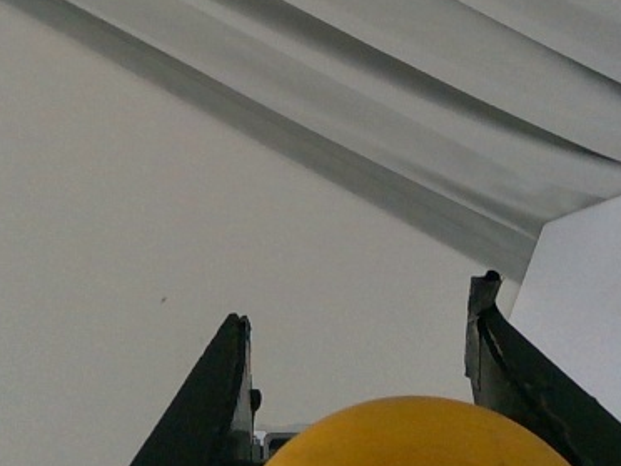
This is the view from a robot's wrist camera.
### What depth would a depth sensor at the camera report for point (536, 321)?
By my estimate, point (536, 321) is 81.1cm from the camera.

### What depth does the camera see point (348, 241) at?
Along the camera's viewing axis, point (348, 241) is 86.7cm out.

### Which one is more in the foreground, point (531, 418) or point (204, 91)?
In this photo, of point (531, 418) and point (204, 91), the one closer to the camera is point (531, 418).

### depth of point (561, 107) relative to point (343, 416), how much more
Along the optical axis, point (561, 107) is offset behind point (343, 416) by 55.0cm.

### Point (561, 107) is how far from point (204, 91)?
The estimated distance from point (561, 107) to point (204, 91) is 44.2cm.

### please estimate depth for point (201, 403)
From the lens, point (201, 403) is about 7.8cm away.

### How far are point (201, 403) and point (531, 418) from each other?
Taking depth into account, point (201, 403) and point (531, 418) are 3.8cm apart.

